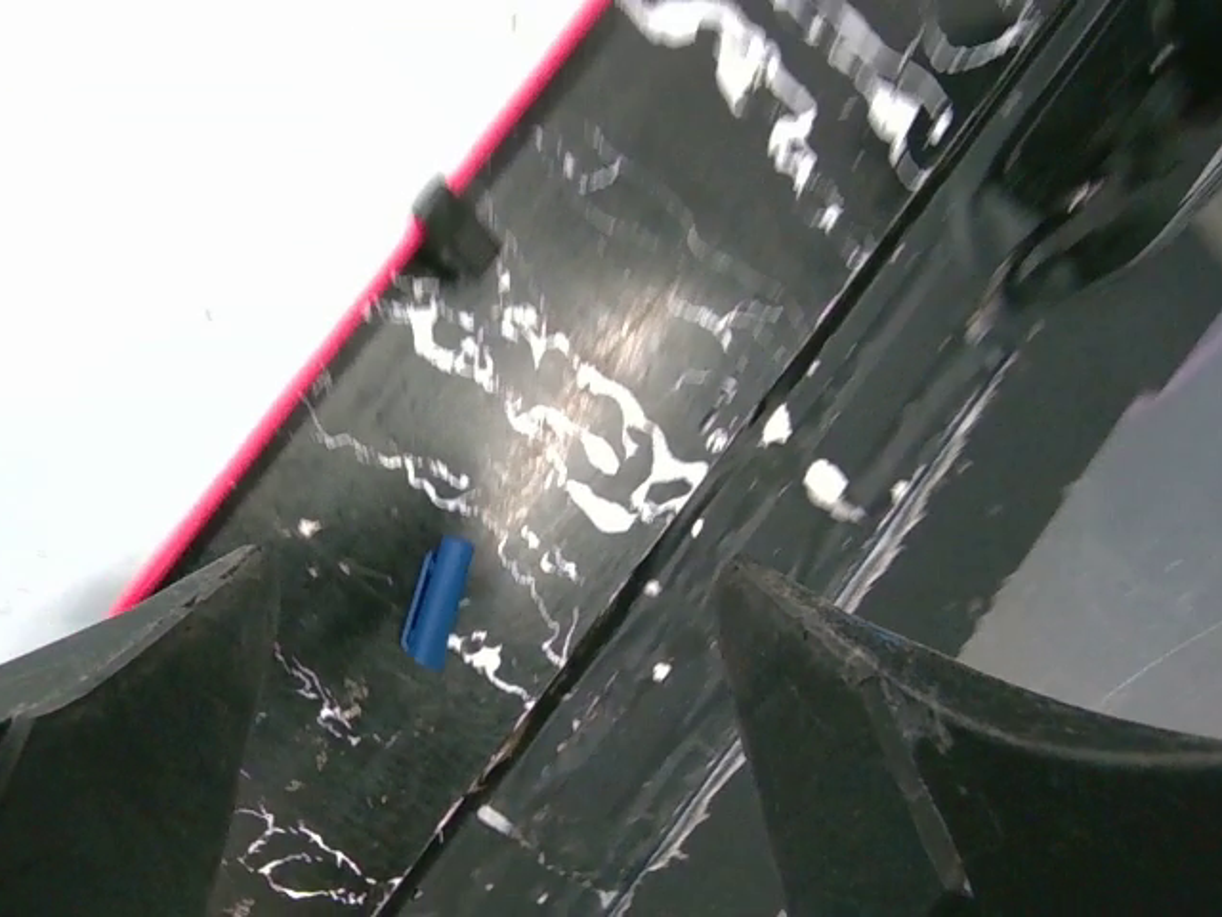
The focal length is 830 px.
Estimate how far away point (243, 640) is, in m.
0.133
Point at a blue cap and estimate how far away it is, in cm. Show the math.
Pixel: (436, 602)
Endpoints: (418, 664), (456, 535)
Span in the image = √((456 - 418)² + (664 - 535)²) = 134 px
Real span ≈ 4.3 cm
Distance from the camera = focal length × real span / span in the image = 830 × 4.3 / 134 = 26.6 cm
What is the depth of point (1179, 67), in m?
0.298
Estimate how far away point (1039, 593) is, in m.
0.320
